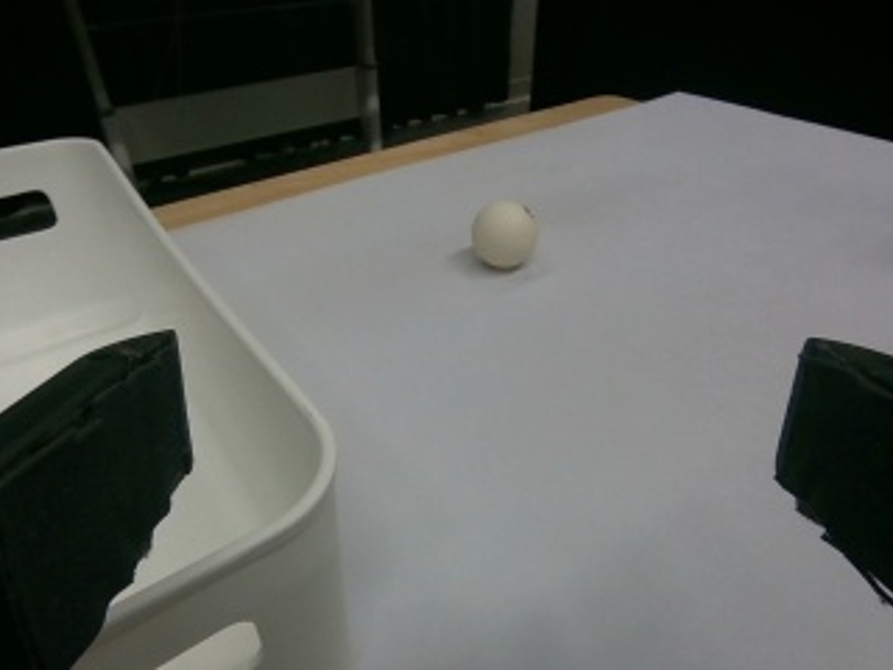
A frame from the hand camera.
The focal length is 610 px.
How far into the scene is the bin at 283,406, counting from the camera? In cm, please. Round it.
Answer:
15 cm from the camera.
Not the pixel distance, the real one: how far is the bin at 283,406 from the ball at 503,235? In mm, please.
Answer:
Best guess: 234 mm.
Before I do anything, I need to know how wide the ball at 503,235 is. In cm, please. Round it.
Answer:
About 4 cm.
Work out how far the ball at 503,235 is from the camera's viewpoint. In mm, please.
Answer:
Roughly 354 mm.
